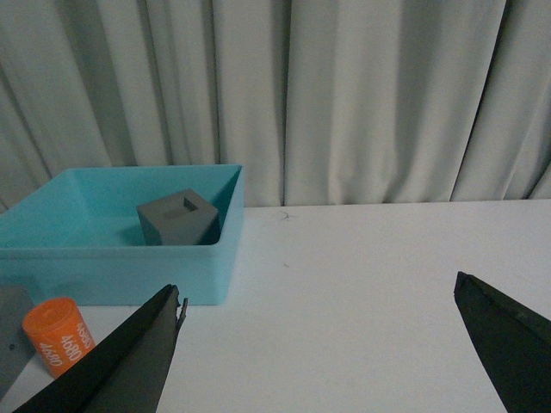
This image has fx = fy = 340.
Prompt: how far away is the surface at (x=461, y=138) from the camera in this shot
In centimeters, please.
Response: 60.1

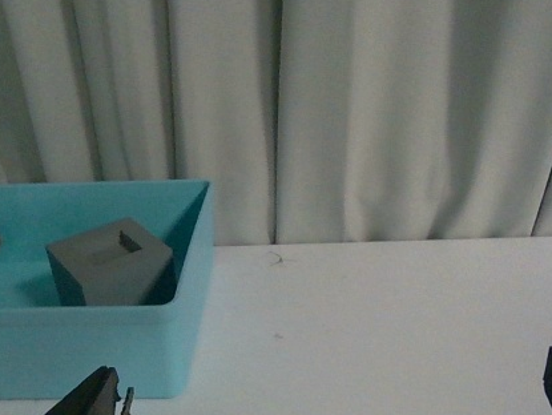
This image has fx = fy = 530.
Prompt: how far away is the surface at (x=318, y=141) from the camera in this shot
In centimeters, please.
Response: 59.4

